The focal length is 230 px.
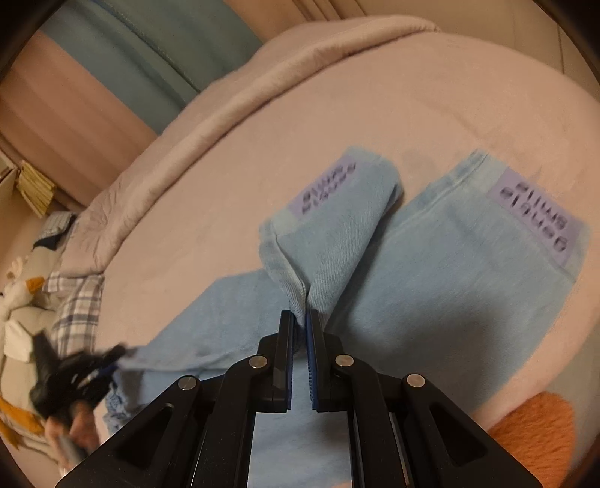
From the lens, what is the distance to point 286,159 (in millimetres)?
281

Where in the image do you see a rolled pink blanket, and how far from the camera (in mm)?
(210,112), 495 mm

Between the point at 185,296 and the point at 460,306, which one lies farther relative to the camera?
the point at 185,296

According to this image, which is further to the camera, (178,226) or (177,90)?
(177,90)

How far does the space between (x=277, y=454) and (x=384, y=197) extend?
197mm

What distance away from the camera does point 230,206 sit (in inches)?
12.16

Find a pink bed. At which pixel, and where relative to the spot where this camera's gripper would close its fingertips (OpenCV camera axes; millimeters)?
(375, 105), offset (92, -227, 105)

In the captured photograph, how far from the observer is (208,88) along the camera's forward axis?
878 millimetres

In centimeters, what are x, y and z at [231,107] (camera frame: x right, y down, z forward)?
(-17.6, -38.1, 48.1)

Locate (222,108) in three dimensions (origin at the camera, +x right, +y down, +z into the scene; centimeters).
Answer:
(-20.1, -38.2, 48.3)

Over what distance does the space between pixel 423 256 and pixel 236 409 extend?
115 millimetres

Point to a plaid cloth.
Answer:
(75,304)

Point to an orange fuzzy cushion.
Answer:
[536, 431]

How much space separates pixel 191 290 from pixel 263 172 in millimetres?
185

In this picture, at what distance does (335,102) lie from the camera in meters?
0.287

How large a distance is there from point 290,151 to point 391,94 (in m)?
0.157

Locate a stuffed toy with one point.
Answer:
(18, 296)

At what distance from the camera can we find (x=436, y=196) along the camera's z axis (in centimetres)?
12.4

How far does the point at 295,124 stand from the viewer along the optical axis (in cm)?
31.7

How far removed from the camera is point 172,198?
1.709 feet

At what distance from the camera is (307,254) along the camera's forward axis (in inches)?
5.53

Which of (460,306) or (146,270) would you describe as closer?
(460,306)
